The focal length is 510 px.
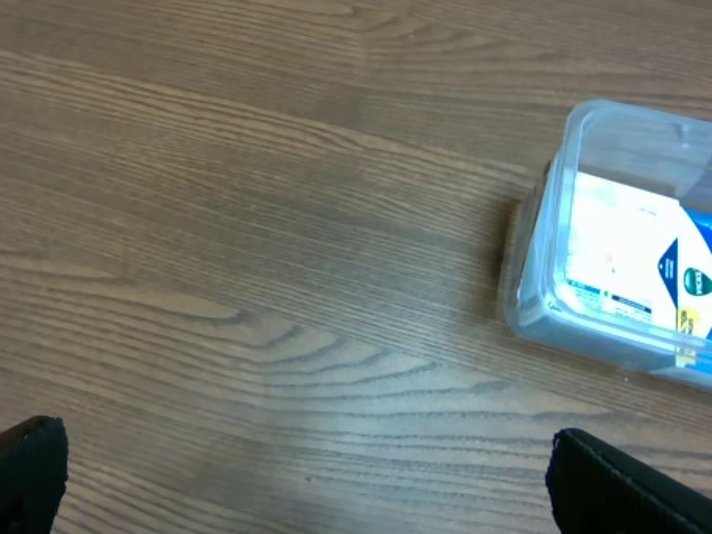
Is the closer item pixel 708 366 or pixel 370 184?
pixel 708 366

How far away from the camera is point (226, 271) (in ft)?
1.143

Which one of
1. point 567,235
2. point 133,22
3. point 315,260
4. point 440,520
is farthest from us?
point 133,22

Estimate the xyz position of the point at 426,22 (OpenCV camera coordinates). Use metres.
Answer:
(0.059, -0.209, 0.438)

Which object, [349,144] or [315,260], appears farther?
[349,144]

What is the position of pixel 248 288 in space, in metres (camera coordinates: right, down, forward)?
(-0.075, 0.015, 0.346)

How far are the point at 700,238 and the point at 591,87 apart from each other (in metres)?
0.153

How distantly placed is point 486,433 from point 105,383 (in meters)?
0.249

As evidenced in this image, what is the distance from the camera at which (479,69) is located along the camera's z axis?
427 millimetres

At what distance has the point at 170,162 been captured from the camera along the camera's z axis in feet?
1.218

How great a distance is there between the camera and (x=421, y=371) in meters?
0.340

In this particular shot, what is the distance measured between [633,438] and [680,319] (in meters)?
0.081

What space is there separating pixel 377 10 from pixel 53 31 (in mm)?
276

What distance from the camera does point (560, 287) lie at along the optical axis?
0.285m

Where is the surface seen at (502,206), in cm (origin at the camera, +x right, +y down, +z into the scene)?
(10.7, -4.5, 38.6)

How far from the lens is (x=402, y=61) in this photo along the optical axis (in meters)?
0.422

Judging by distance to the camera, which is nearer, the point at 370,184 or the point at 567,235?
the point at 567,235

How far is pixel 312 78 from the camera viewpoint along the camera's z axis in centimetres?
40.9

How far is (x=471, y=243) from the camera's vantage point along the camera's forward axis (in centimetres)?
37.4

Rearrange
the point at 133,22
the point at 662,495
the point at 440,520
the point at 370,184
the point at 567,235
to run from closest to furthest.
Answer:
the point at 662,495
the point at 567,235
the point at 440,520
the point at 370,184
the point at 133,22

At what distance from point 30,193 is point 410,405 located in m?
0.312

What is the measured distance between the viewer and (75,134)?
1.218 feet

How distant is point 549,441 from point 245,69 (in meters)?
0.353
